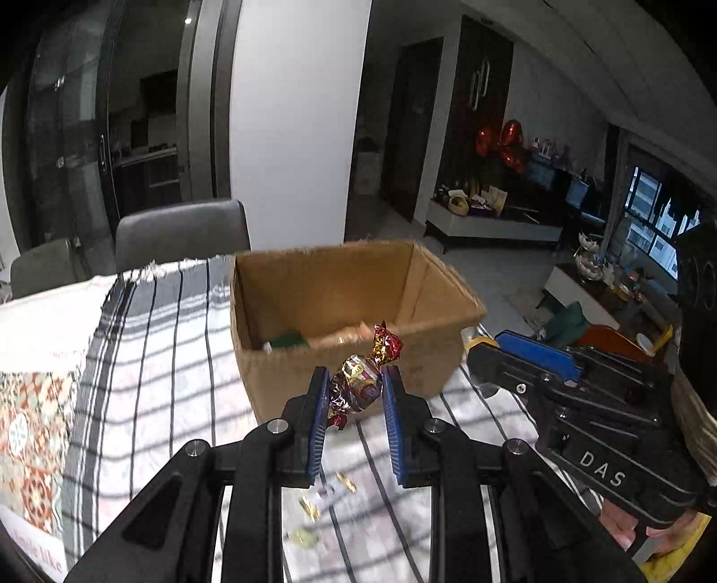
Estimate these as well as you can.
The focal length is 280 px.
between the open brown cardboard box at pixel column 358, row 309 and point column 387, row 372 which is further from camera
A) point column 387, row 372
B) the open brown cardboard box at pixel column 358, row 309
B

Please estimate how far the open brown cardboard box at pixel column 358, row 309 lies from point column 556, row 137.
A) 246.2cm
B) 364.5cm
B

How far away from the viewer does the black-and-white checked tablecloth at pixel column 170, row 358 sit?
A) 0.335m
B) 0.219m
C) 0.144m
A

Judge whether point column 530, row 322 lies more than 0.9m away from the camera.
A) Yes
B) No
A

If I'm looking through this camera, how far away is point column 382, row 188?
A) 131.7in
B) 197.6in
A

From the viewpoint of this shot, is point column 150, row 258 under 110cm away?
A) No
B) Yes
B

